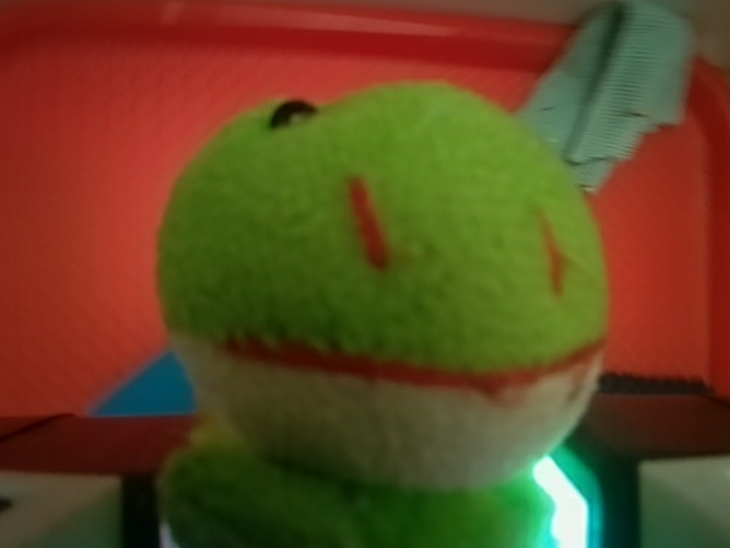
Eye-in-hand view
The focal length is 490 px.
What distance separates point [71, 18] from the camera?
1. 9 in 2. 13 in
1.
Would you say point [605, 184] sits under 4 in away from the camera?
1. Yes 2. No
2.
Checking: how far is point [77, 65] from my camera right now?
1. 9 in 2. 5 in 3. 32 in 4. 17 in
1.
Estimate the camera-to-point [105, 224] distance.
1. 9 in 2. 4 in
1.
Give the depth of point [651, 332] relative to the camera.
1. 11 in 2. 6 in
1.
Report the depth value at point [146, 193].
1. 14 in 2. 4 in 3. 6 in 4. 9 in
4.
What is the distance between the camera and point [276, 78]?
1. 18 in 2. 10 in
2.
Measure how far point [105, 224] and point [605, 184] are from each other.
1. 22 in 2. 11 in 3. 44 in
2.
